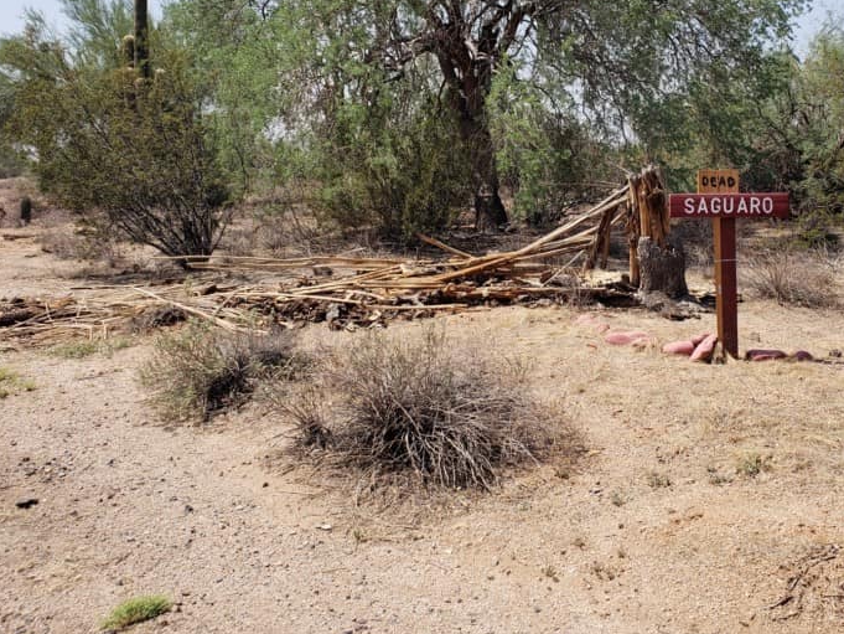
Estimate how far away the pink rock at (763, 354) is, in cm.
695.3
